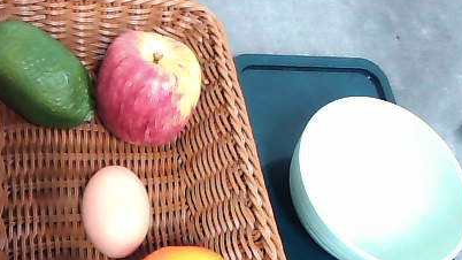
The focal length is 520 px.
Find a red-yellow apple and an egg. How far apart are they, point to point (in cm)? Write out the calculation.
Red-yellow apple: pixel (149, 77), depth ≈ 32.8 cm
Egg: pixel (116, 209), depth ≈ 32.2 cm
Difference across the image ≈ 8.6 cm
Depth difference = 32.8 − 32.2 = 0.6 cm
Straight-line distance = √(difference across the image² + depth difference²) = √(8.6² + 0.6²) = 8.6 cm
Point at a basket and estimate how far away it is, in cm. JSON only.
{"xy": [14, 175], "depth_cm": 35.3}
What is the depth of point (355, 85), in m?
0.49
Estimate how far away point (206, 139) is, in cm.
37.8
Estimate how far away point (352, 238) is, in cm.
41.4
